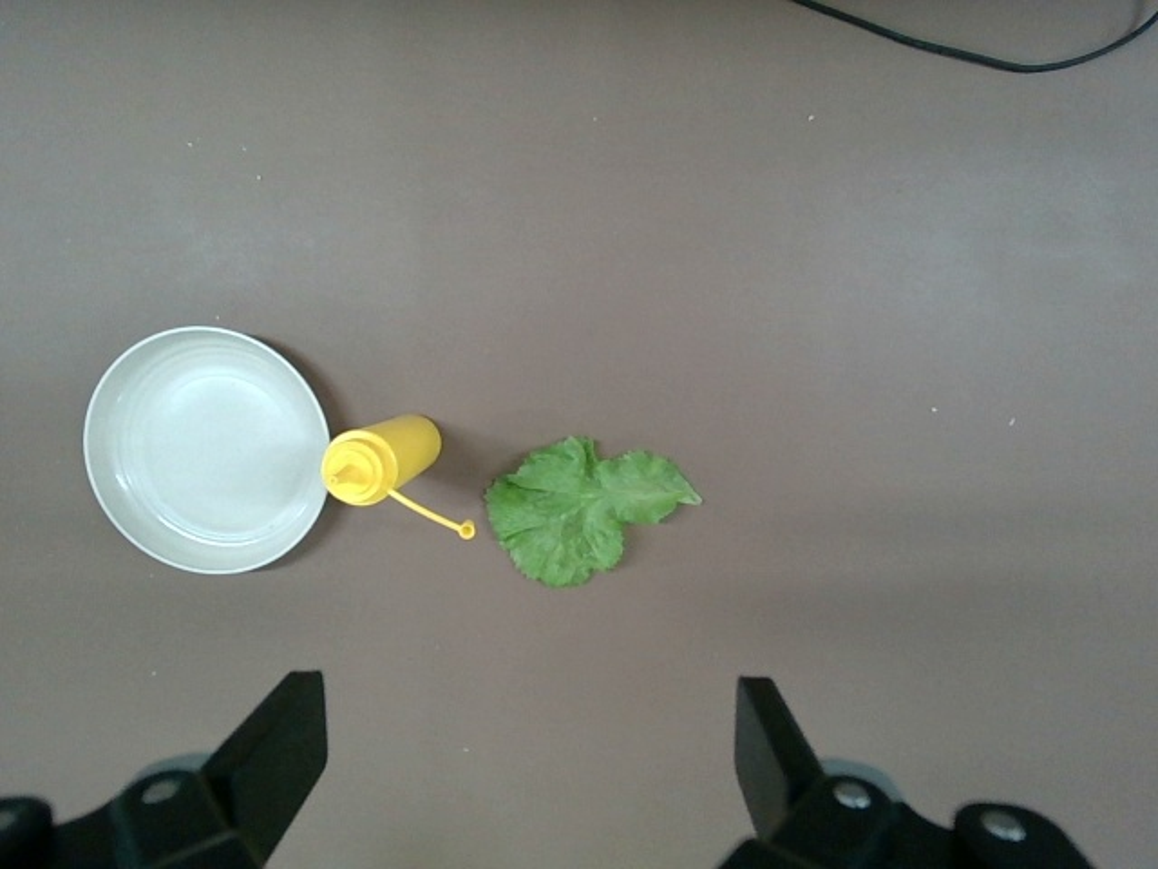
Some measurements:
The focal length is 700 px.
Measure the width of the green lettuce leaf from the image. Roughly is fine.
About 139 mm
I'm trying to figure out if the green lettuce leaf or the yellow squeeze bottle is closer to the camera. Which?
The yellow squeeze bottle
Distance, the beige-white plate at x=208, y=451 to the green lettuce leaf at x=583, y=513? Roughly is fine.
About 311 mm
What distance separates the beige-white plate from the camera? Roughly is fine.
About 570 mm
